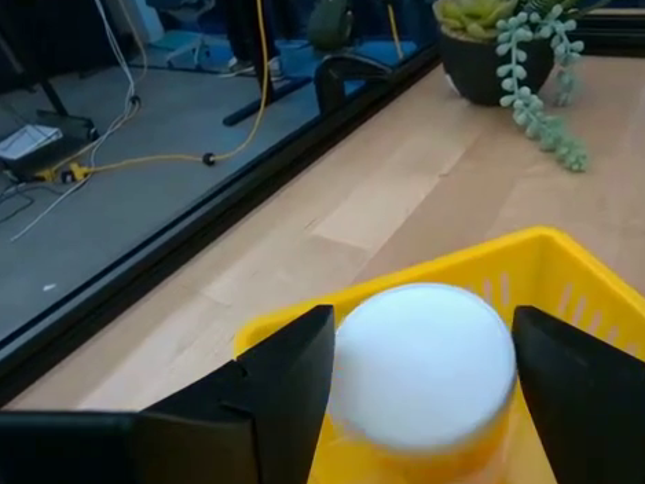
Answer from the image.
> Is the distance from the camera to pixel x=157, y=209 greater than the distance to pixel x=246, y=362?
Yep.
> Estimate the distance from the camera to pixel x=57, y=61. (Unit: cm)
376 cm, roughly.
> Kindly provide the distance between pixel x=157, y=209 and pixel x=252, y=310. (Unit: cm)
Around 205 cm.
